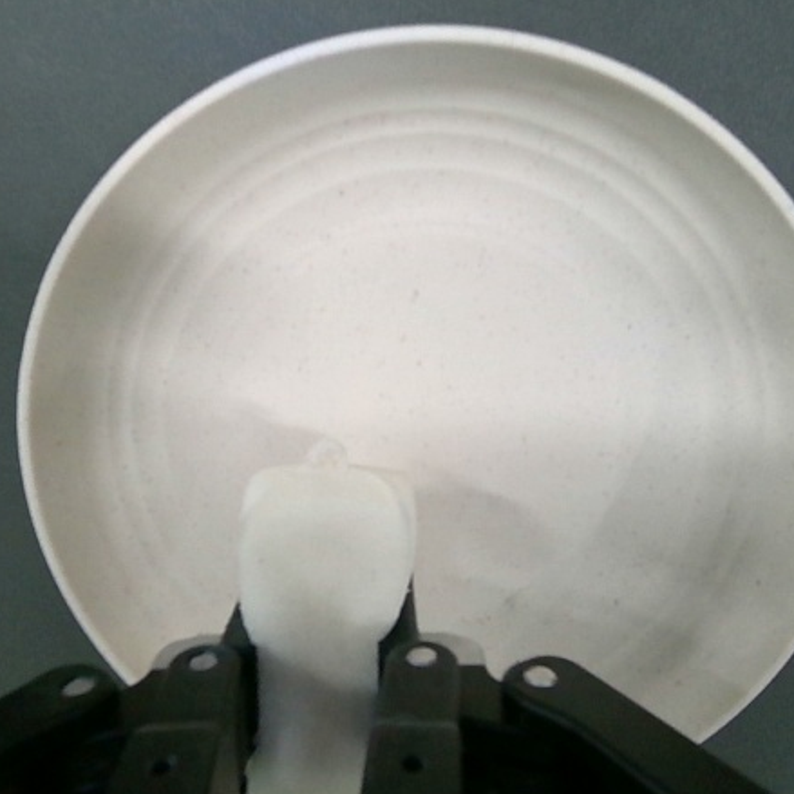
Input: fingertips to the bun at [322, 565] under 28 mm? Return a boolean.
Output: False
